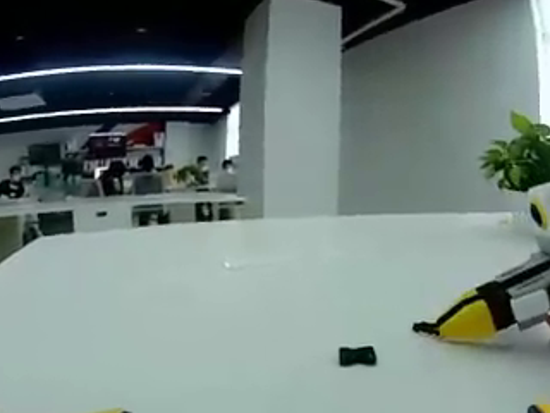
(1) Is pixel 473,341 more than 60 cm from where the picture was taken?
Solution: no
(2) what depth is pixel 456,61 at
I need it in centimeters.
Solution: roughly 275.6 cm
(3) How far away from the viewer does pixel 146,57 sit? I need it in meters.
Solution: roughly 4.442 m
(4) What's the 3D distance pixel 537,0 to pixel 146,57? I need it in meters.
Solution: roughly 4.479 m
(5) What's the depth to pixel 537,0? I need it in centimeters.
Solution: roughly 194.1 cm
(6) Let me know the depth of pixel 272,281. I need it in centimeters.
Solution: roughly 48.3 cm
